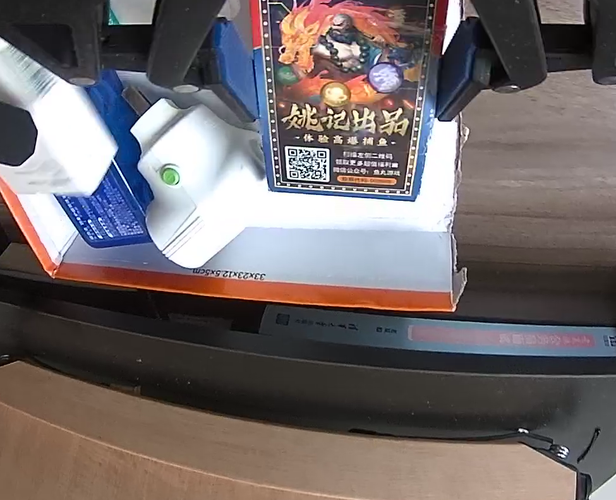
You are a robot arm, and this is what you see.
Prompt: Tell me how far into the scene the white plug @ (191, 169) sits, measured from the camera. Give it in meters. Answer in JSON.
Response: {"value_m": 0.182}

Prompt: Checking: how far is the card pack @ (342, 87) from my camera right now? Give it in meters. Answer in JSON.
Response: {"value_m": 0.135}

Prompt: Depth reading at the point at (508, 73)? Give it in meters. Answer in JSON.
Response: {"value_m": 0.089}

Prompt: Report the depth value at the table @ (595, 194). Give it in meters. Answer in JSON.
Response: {"value_m": 0.199}

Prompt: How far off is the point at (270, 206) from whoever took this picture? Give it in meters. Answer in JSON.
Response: {"value_m": 0.240}

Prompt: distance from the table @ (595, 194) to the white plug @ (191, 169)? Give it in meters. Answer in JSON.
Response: {"value_m": 0.187}

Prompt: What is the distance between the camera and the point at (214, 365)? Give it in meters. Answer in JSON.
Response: {"value_m": 0.225}

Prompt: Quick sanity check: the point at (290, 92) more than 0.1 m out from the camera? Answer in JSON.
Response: {"value": true}

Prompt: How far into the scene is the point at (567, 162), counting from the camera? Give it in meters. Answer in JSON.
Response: {"value_m": 0.191}

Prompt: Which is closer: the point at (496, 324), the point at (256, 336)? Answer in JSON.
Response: {"value": "point at (256, 336)"}

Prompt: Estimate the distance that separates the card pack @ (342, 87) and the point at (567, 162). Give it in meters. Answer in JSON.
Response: {"value_m": 0.123}

